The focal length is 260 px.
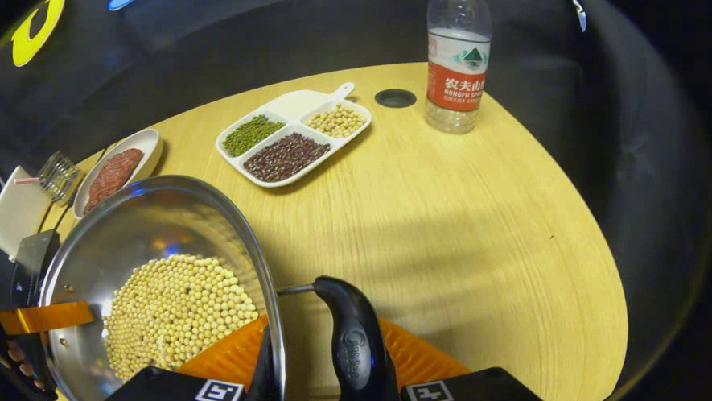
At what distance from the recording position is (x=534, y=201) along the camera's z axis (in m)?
0.198

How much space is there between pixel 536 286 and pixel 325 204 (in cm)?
19.1

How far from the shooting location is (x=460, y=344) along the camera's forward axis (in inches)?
5.21

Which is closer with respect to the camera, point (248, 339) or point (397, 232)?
point (248, 339)

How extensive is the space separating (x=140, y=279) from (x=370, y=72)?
0.480 metres

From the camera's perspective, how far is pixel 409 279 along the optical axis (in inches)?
6.62

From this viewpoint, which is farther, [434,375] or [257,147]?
[257,147]

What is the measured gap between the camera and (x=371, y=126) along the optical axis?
0.952 feet

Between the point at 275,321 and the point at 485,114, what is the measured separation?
33.9 centimetres

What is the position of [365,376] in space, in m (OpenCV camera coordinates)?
(0.006, 0.078, 0.079)

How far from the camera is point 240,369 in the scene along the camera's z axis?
71mm

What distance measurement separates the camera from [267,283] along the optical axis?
0.341 ft

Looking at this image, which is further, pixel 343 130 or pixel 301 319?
pixel 343 130

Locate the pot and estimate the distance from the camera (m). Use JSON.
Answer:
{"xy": [145, 226], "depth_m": 0.175}

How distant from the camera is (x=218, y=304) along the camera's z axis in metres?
0.157

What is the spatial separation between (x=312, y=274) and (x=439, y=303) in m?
0.093

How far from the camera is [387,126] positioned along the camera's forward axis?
0.287 metres

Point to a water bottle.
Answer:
(457,53)

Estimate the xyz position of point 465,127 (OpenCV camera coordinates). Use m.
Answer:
(0.123, -0.091, 0.258)
